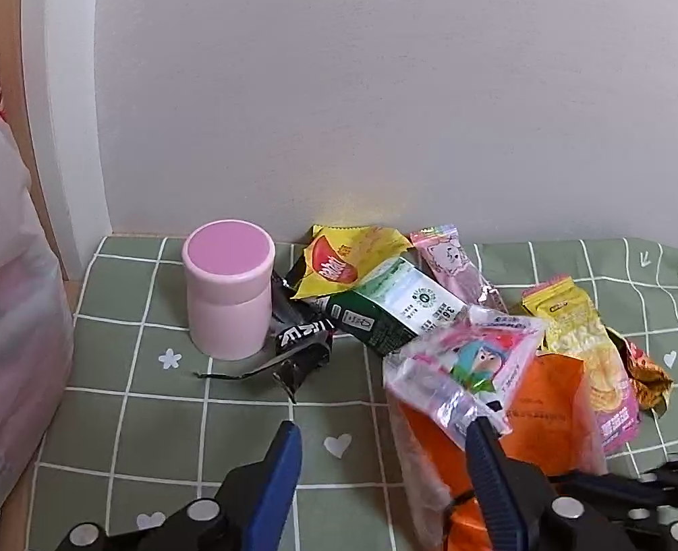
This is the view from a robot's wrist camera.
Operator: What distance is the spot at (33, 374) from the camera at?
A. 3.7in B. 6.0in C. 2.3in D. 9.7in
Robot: B.
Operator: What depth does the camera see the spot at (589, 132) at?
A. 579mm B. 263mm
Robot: B.
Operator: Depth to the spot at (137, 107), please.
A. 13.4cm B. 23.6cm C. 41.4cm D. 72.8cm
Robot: B.
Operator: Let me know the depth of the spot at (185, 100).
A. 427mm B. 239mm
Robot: B.
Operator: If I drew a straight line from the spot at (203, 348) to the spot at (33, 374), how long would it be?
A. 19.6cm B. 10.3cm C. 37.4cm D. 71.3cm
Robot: B.
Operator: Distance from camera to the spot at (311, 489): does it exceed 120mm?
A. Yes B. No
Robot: A.
